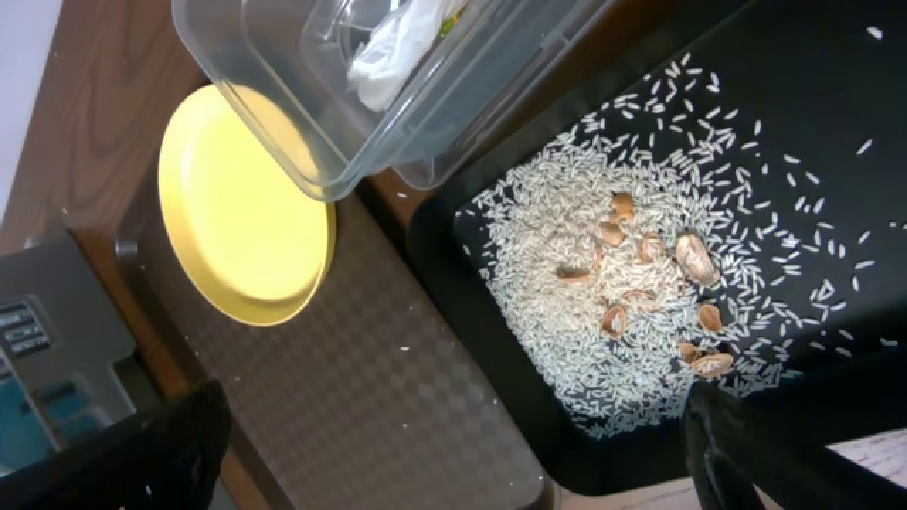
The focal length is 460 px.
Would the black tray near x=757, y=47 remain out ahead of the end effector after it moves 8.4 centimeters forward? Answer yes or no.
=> yes
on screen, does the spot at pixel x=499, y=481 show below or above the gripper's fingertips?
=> below
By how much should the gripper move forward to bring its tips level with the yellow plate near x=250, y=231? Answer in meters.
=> roughly 0.274 meters
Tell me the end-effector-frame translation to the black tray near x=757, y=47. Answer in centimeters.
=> right by 13.4 centimeters; up by 7.0 centimeters; forward by 14.8 centimeters
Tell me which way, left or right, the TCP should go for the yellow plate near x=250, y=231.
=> left
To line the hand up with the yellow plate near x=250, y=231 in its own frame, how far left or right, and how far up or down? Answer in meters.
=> left by 0.164 meters; down by 0.068 meters
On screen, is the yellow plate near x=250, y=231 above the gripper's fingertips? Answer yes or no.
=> yes
